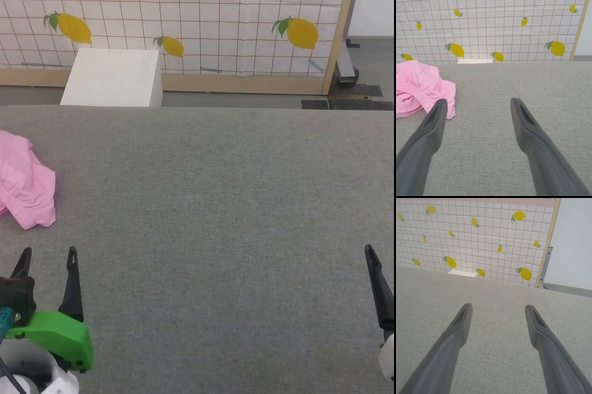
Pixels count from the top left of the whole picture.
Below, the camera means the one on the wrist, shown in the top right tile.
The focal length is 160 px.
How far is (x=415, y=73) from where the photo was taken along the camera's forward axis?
1.059ft

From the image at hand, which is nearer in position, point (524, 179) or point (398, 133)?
point (524, 179)

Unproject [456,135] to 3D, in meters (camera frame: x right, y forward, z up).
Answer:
(-0.065, 0.275, -0.064)

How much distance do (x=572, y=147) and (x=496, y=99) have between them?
0.520 feet

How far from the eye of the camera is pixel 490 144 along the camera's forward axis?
0.867ft

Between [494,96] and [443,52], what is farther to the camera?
[443,52]

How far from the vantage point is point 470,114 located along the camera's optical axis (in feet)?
1.02

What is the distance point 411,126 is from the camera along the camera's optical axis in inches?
11.50

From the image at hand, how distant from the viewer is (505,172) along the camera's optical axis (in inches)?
9.20

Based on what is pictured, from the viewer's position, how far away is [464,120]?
30.0 centimetres

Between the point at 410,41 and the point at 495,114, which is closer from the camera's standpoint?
the point at 495,114

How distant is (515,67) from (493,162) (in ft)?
0.97

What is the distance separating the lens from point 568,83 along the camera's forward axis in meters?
0.39

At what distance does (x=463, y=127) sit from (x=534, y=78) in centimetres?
21.9

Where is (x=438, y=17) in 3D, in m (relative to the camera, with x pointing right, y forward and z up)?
(-0.309, 0.852, 0.450)

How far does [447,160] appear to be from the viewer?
0.801 feet

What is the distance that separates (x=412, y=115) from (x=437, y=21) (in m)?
0.74
